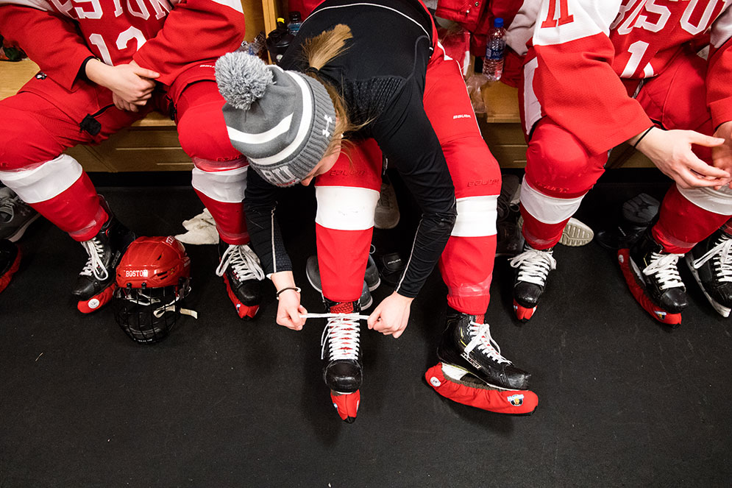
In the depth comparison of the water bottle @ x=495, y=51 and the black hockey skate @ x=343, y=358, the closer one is the black hockey skate.
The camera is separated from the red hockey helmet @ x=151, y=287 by 134.2 centimeters.
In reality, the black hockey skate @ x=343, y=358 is 8.8 centimeters wide.
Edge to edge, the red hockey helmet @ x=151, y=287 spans 18.3 centimeters.
